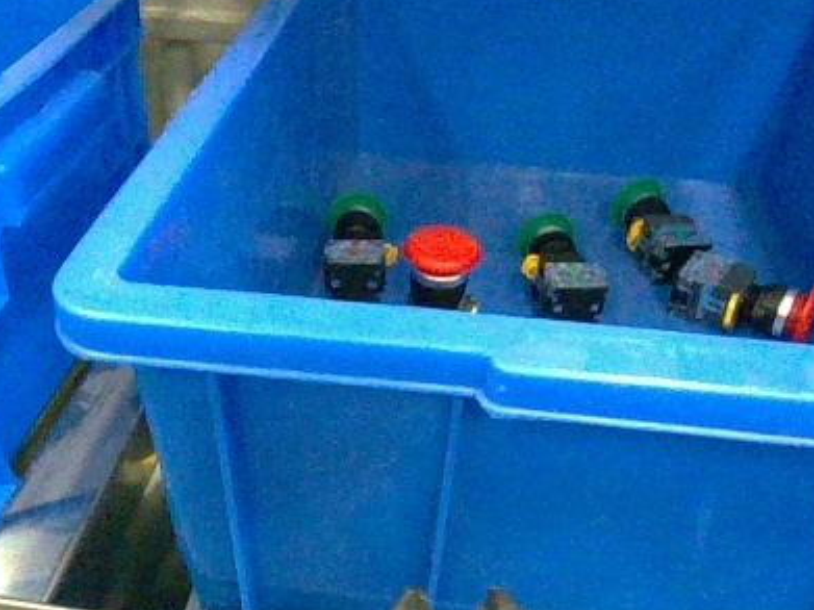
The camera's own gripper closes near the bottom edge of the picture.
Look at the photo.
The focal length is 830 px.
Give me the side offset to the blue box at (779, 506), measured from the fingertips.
Probably 10.8 cm to the right.
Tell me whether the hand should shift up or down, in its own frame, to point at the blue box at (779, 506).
In the tool frame, pointing straight at the blue box at (779, 506) requires the gripper to move down.
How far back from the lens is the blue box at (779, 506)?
It's about 23.7 cm away.
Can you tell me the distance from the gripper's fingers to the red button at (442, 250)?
It measures 39.4 cm.
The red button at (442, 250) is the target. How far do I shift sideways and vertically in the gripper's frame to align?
It's 3.3 cm to the right and 7.8 cm down.
